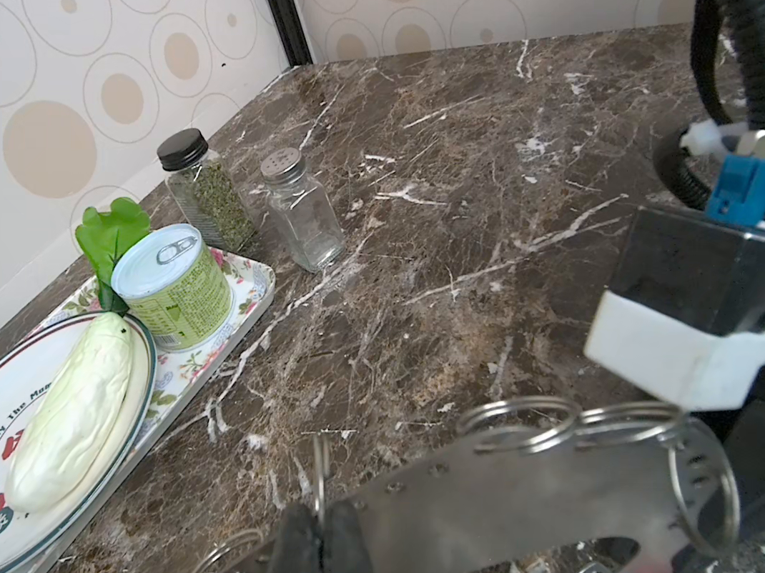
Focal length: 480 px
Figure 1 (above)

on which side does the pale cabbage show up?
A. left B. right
A.
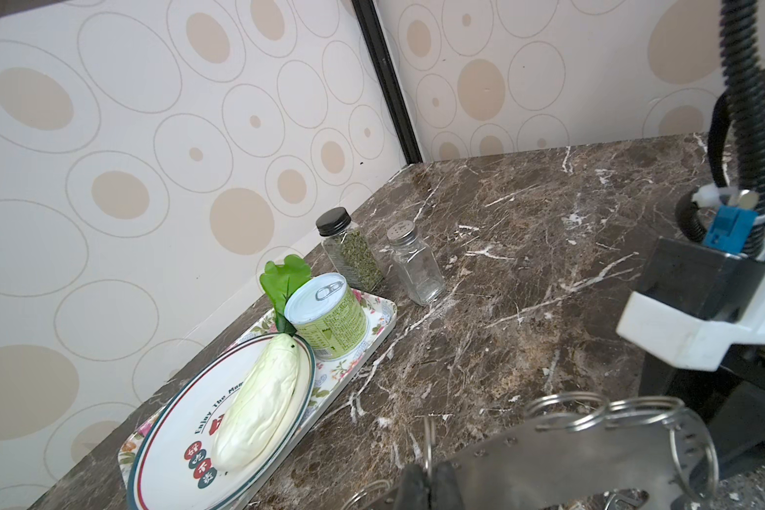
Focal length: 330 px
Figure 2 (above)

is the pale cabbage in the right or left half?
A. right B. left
B.
